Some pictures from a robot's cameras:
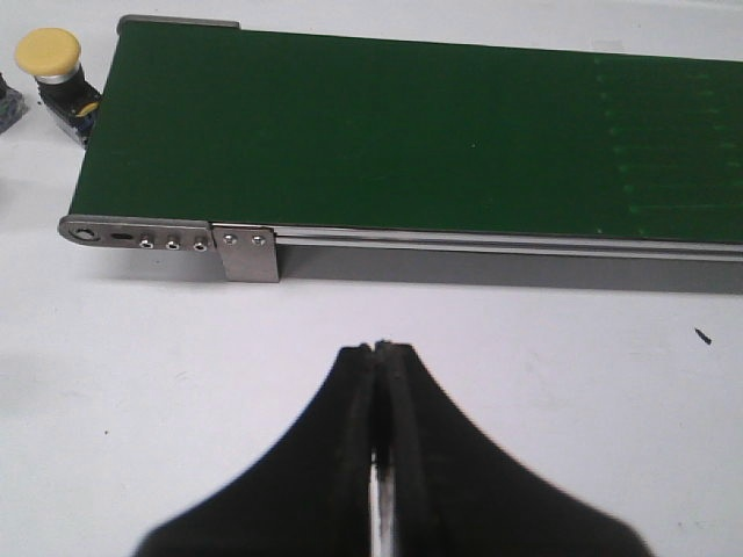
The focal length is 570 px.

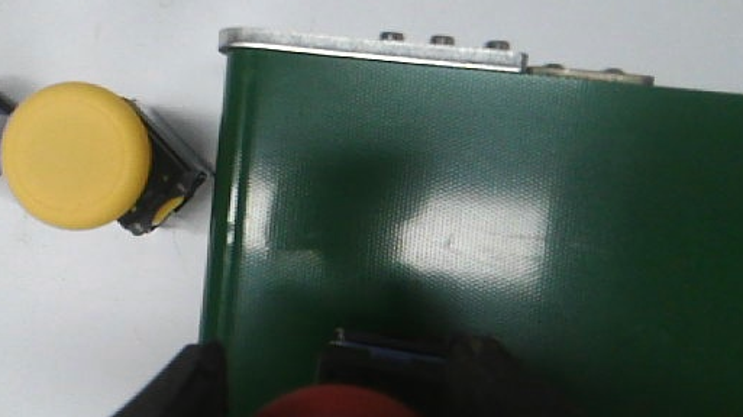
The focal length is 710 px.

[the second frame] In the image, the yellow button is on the left.
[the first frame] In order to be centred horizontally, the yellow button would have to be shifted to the right.
